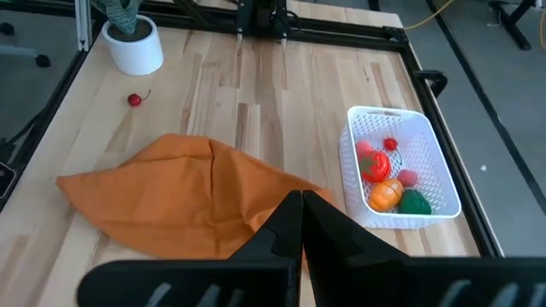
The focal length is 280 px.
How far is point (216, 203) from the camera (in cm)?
41.6
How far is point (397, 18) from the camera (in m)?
0.803
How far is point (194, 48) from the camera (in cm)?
61.7
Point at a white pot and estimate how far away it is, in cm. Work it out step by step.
Position in the image: (137, 55)
Opposite edges: (110, 51), (160, 40)
Span in pixels = √((160 − 110)² + (51 − 40)²) = 51 px
True span ≈ 9.2 cm
Distance = focal length × true span / span in pixels = 280 × 9.2 / 51 = 50.5 cm
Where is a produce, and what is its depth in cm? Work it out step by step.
Position in the image: (386, 194)
Opposite edges: (379, 184), (391, 207)
Span in pixels = √((391 − 379)² + (207 − 184)²) = 26 px
True span ≈ 4.1 cm
Distance = focal length × true span / span in pixels = 280 × 4.1 / 26 = 44.2 cm
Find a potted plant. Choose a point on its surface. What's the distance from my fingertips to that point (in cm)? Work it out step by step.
Where the fingertips would meet: at (306, 201), depth ≈ 10.9 cm
Potted plant: at (130, 32), depth ≈ 50.6 cm
Ahead = object depth − fingertip depth = 50.6 − 10.9 = 39.7 cm
Right of the fingertips ≈ -28.5 cm
Down from the fingertips ≈ -24.1 cm
Distance = √(ahead² + right² + down²) = √(39.7² + (-28.5)² + (-24.1)²) = 54.5 cm
